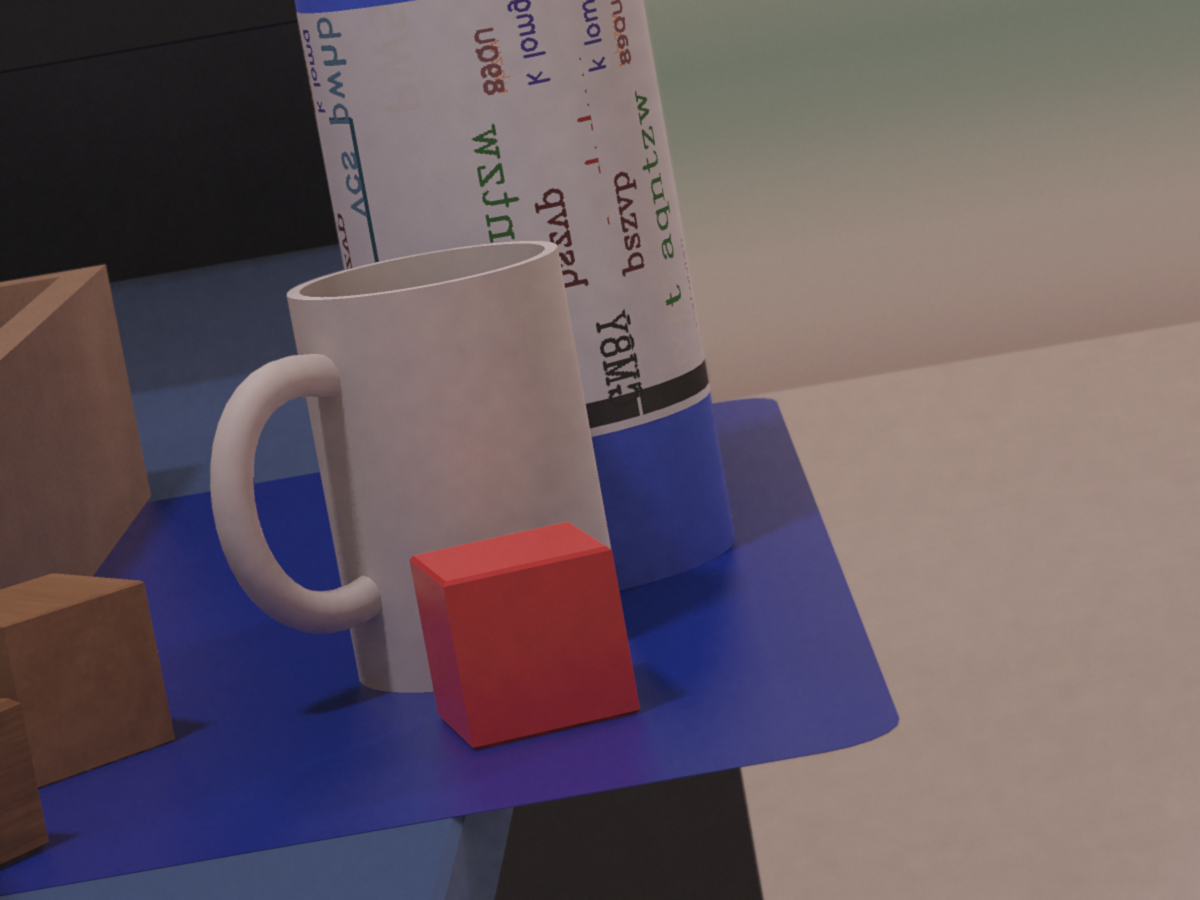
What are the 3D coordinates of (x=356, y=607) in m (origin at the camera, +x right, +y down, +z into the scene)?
(-0.057, 0.037, 0.965)

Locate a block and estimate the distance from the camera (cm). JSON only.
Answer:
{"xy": [82, 672], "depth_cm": 94.6}

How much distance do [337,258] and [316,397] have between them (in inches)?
34.84

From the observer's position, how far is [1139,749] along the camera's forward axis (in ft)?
11.319

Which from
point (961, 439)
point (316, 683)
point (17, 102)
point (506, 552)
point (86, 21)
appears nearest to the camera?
point (506, 552)

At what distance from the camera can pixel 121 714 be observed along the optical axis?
95.3cm

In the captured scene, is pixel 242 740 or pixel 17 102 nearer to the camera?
pixel 242 740

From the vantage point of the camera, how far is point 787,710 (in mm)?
891

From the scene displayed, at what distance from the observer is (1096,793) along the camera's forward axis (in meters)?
3.342

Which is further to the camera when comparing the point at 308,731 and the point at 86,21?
the point at 86,21

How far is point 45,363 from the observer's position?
3.841 feet

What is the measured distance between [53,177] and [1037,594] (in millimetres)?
2293

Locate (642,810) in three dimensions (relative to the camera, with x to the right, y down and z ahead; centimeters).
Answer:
(2.0, 17.0, 194.9)

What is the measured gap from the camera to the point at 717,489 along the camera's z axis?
1067 mm

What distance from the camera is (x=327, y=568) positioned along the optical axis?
44.83 inches

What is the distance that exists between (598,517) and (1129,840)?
7.453ft

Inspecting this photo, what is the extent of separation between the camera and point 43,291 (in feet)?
4.105

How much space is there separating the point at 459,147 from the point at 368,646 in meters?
0.131
